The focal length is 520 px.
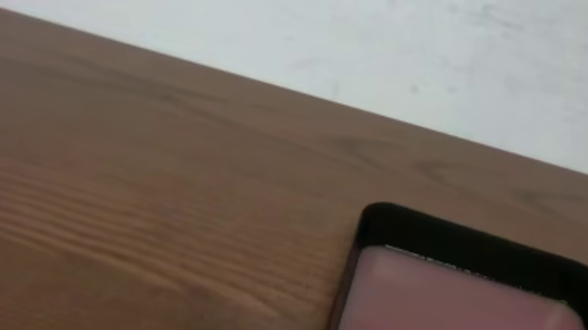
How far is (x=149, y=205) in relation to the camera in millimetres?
387

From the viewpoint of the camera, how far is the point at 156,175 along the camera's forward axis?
42.2 cm

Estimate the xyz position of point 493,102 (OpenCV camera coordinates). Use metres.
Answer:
(0.229, -0.072, 0.569)

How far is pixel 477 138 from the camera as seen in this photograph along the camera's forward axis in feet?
1.943

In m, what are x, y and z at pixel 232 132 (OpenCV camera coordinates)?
(-0.056, -0.030, 0.502)

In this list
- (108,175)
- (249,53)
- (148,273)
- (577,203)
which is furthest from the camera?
(249,53)

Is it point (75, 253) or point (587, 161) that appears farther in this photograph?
point (587, 161)

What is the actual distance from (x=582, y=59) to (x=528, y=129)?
0.312 ft

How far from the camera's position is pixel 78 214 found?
366 millimetres

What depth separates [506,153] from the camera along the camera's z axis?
583mm

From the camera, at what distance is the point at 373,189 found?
0.460 meters

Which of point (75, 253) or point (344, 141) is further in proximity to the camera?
point (344, 141)

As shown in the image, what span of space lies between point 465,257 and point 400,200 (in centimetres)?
10.0

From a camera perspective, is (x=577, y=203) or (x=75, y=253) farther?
(x=577, y=203)

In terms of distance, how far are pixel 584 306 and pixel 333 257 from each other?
7.35 inches

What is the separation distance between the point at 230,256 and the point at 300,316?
0.221ft

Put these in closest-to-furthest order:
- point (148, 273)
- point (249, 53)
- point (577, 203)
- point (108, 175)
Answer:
point (148, 273), point (108, 175), point (577, 203), point (249, 53)

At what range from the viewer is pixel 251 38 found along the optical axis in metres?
0.597

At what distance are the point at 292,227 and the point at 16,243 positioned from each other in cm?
17.7

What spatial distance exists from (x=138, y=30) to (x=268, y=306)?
0.418 m

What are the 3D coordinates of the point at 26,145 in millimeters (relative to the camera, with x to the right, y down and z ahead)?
(-204, -15, 425)

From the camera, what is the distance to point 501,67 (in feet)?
1.800

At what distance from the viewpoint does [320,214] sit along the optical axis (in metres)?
0.414
